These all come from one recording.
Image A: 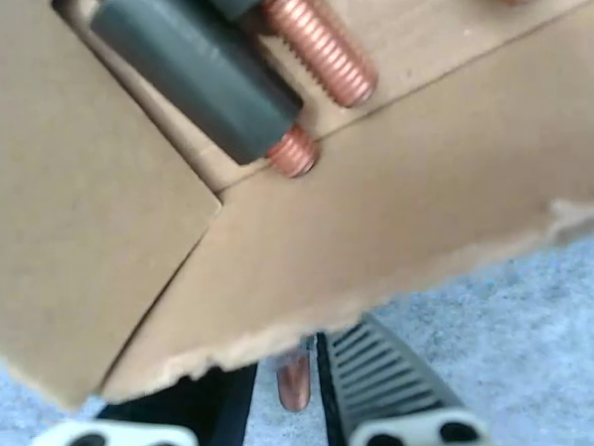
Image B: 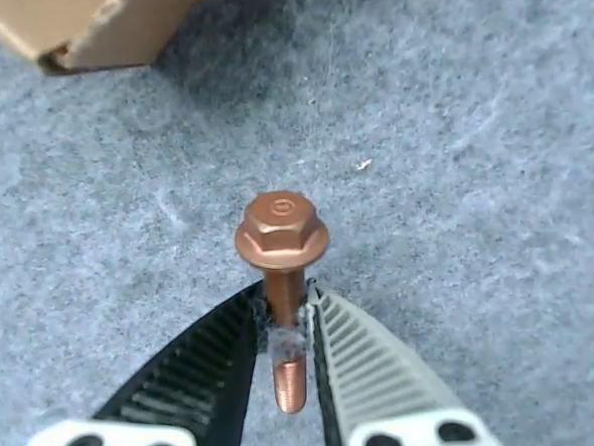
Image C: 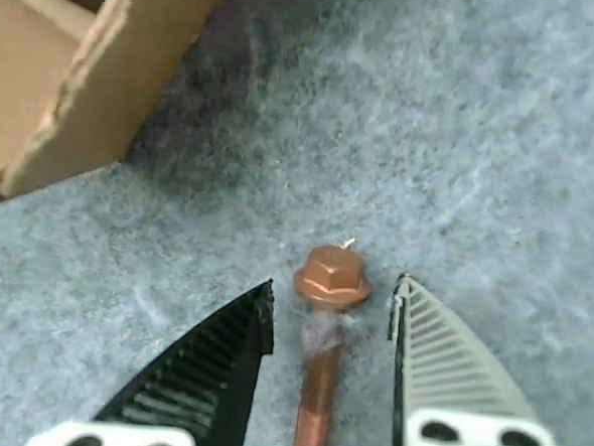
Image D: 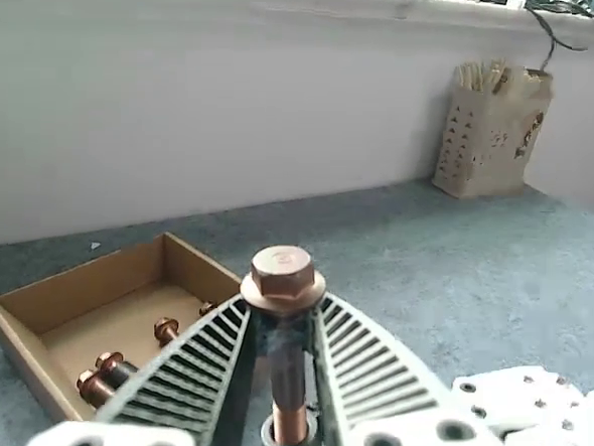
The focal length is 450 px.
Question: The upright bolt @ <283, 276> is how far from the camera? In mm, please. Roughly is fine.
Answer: About 116 mm

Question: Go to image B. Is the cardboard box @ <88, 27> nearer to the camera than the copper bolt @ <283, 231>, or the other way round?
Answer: The cardboard box

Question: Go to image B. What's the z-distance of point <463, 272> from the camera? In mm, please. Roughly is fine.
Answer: About 142 mm

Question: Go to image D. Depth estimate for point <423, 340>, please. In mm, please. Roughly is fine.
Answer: About 402 mm

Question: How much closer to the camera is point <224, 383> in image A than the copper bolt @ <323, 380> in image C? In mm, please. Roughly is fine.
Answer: 38 mm

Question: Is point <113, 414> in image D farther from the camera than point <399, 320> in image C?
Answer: No

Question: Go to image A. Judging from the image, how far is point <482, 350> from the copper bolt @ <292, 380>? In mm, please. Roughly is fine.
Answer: About 58 mm

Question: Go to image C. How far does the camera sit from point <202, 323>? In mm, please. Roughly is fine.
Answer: About 109 mm

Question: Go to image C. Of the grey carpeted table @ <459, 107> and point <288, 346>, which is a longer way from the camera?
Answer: Point <288, 346>

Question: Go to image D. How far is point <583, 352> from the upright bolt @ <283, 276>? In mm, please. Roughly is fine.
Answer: About 405 mm

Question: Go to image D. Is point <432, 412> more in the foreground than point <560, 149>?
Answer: Yes

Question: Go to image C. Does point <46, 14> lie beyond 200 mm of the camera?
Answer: No

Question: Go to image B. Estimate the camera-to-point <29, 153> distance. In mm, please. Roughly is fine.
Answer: About 139 mm

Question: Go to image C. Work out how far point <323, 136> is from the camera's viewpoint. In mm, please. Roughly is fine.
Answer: About 119 mm

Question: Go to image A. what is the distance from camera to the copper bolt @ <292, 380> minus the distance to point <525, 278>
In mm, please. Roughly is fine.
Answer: About 27 mm

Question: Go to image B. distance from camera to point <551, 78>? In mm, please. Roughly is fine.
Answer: About 122 mm

